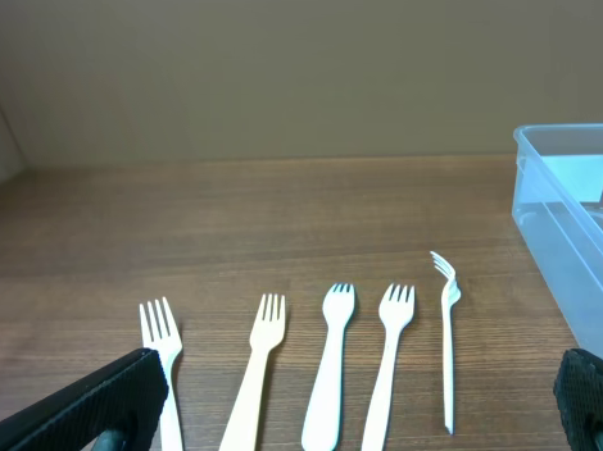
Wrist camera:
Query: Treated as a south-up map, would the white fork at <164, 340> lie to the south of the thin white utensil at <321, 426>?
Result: yes
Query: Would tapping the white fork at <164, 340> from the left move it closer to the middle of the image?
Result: yes
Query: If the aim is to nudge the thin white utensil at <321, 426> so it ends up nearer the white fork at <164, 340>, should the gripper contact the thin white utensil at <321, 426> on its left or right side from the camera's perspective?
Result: right
